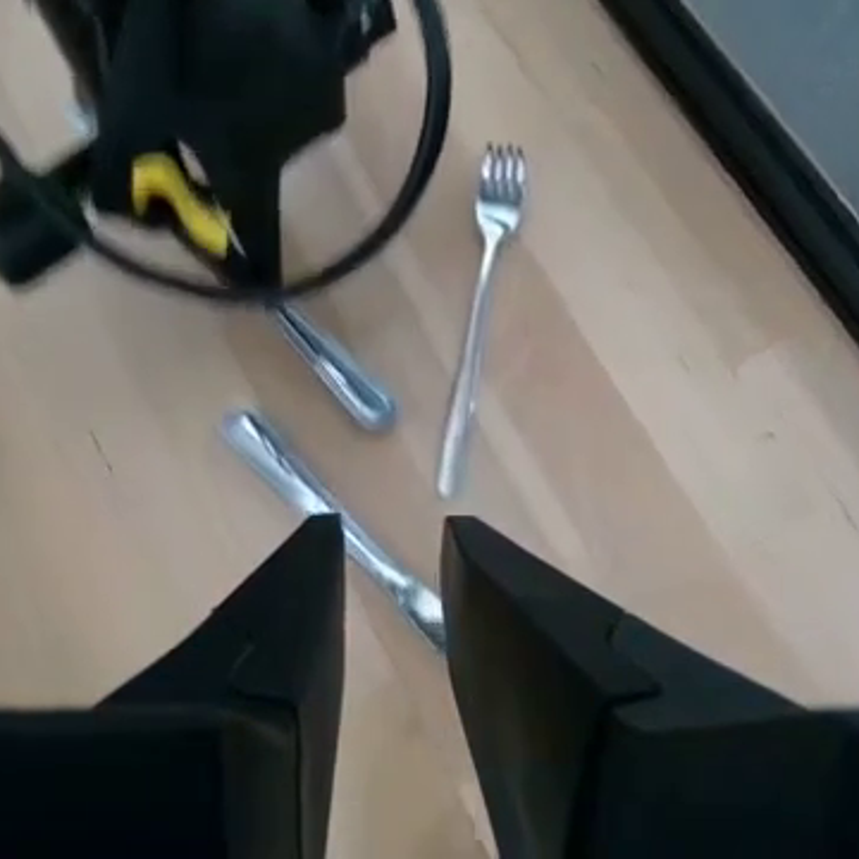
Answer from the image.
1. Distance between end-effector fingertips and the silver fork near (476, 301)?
26cm
